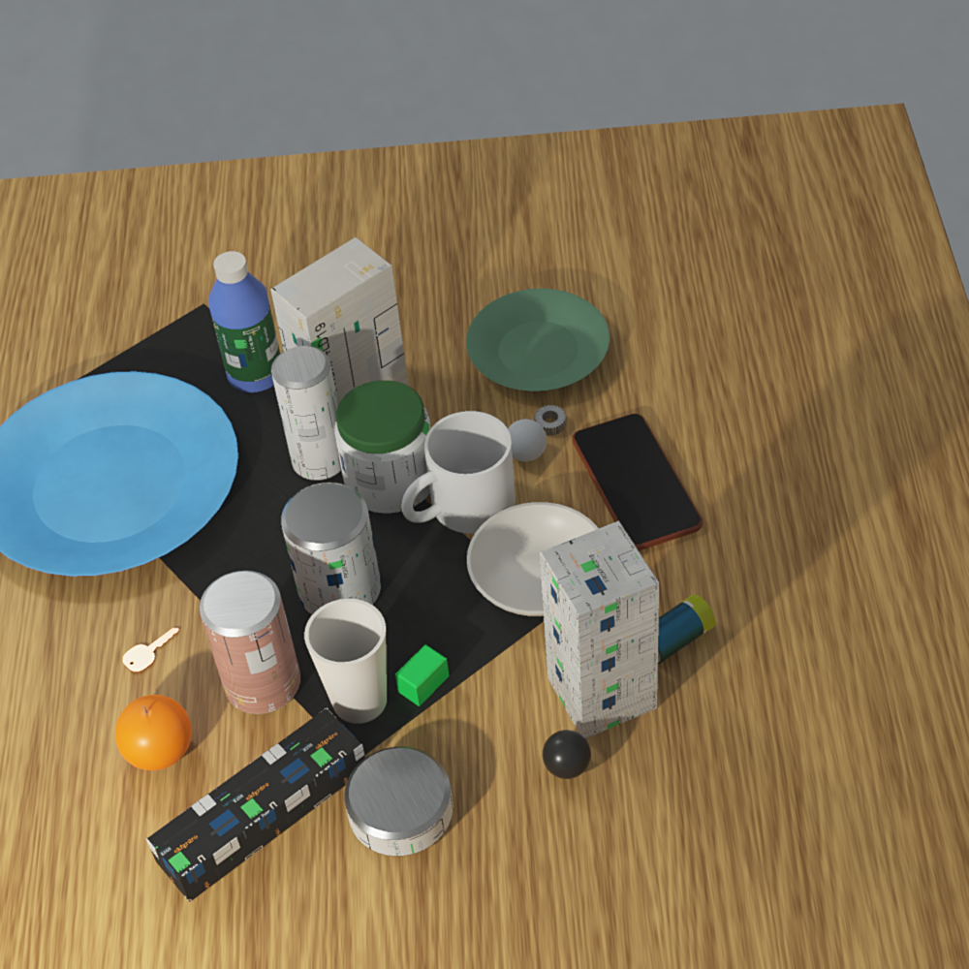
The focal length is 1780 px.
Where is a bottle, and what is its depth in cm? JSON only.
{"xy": [243, 324], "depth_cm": 169.1}
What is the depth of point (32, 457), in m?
1.714
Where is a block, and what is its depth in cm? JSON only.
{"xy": [421, 674], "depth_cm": 149.8}
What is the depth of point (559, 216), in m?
1.900
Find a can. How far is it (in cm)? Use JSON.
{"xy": [250, 641], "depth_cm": 143.4}
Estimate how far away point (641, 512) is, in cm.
162.3
